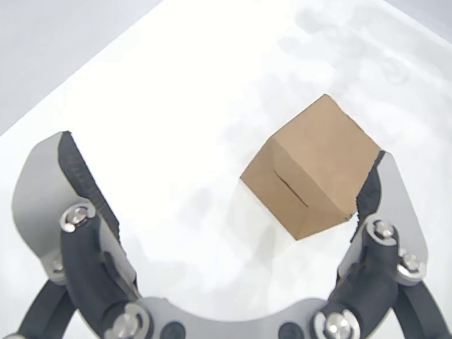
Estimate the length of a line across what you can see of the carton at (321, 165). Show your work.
Physical size ~ 11.0 cm
Opposite edges: (272, 214), (361, 128)
Size in pixels = sqrt((361 - 272)**2 + (214 - 128)**2) = 124 px
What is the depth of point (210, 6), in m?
0.392
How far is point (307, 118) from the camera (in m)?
0.228
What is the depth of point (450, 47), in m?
0.552
